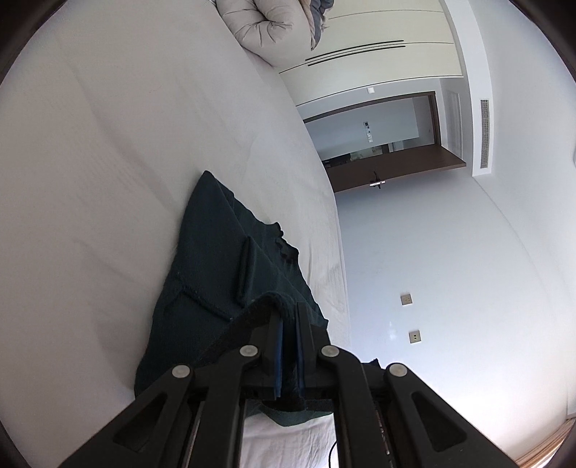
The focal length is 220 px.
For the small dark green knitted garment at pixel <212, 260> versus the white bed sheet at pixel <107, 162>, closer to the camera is the white bed sheet.
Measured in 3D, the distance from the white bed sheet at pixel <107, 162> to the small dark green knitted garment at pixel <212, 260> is 15.4 cm.
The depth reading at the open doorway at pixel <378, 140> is 327.1 cm.
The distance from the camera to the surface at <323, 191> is 113.0 cm.
